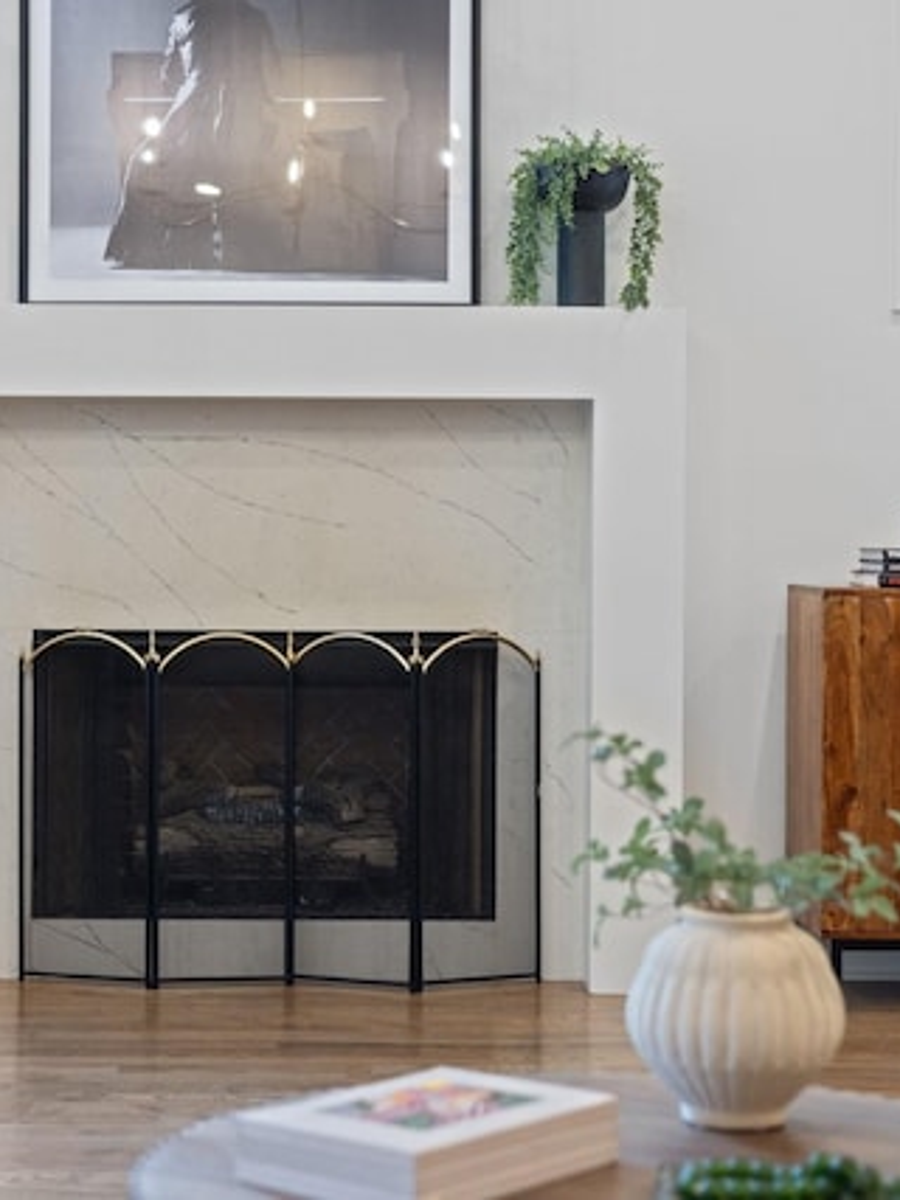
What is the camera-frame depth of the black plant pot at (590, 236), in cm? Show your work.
Opposite edges: (601, 171), (572, 306)
Actual size parallel to the image plane: about 30.4 cm
Size in pixels = sqrt((601 - 572)^2 + (306 - 171)^2) = 138 px
Focal length: about 2320 px
Depth = focal length * actual size / size in pixels = 2320 * 30.4 / 138 = 511.1 cm
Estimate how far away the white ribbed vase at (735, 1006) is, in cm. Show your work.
Opposite edges: (737, 914), (737, 1132)
Actual size parallel to the image plane: about 20.9 cm
Size in pixels = 1132 - 914 = 218 px
Depth = focal length * actual size / size in pixels = 2320 * 20.9 / 218 = 222.4 cm
